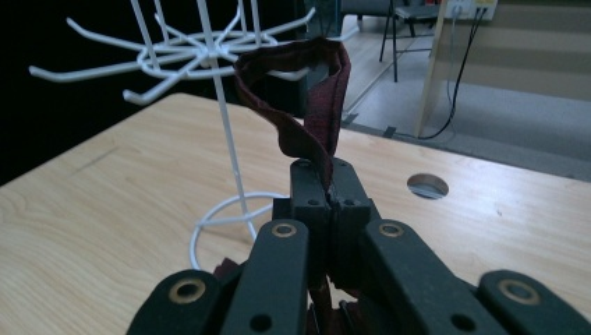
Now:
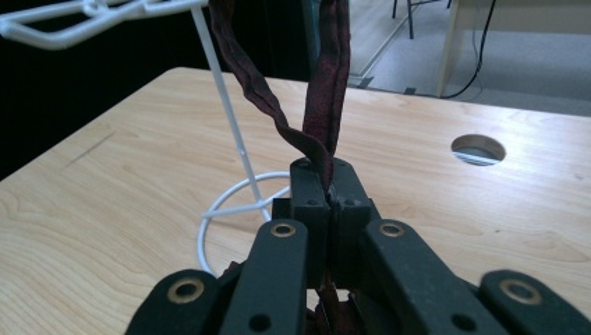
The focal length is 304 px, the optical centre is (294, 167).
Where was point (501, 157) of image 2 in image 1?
[445, 193]
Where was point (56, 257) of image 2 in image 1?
[62, 252]
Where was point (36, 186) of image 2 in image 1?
[43, 189]
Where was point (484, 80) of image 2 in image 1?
[457, 125]
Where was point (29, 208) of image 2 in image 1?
[37, 209]
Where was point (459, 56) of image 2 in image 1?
[436, 102]
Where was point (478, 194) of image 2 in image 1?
[423, 221]
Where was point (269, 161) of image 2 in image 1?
[255, 182]
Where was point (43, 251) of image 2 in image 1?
[50, 247]
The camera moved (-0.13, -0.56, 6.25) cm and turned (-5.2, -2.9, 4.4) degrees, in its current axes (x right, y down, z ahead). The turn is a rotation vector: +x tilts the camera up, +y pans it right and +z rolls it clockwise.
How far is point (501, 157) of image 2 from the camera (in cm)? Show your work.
Match in image 1: (445, 193)
Lens distortion: small
Corrected for the turn = (445, 193) rotated by (5.2, 2.9, -4.4) degrees = (465, 153)
Shift in x = 465 - 501 = -36 px
Pixels from centre = 465 - 294 = 171 px
Depth = (focal length * move right - pixels from centre * move ahead) / shift = (304 * (-0.13) - 171 * 6.25) / (-36) = (-39.52 - 1068.75) / (-36) = -1108.27 / (-36) = 30.8 cm
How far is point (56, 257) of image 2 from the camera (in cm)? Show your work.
Match in image 1: (62, 252)
Lens distortion: small
Corrected for the turn = (62, 252) rotated by (5.2, 2.9, -4.4) degrees = (96, 236)
Shift in x = 96 - 56 = 40 px
Pixels from centre = 96 - 294 = -198 px
Depth = (focal length * move right - pixels from centre * move ahead) / shift = (304 * (-0.13) - (-198) * 6.25) / 40 = (-39.52 - (-1237.5)) / 40 = 1197.98 / 40 = 29.9 cm
